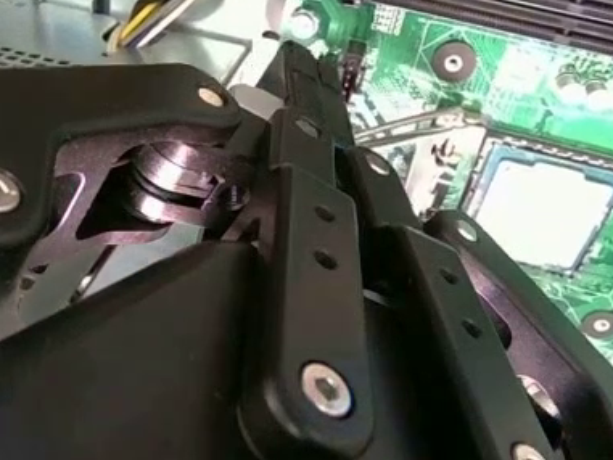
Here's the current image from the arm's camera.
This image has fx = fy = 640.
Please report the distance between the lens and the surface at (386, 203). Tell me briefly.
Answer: Roughly 12.6 cm.
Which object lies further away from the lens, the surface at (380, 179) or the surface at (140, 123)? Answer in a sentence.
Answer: The surface at (380, 179) is further away.
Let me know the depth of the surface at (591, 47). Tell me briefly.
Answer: About 16.7 cm.
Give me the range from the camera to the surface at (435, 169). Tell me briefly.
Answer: Depth: 19.8 cm.
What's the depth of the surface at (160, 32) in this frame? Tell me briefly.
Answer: 19.2 cm or so.
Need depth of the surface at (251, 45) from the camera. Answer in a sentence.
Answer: The surface at (251, 45) sits about 19.6 cm away.
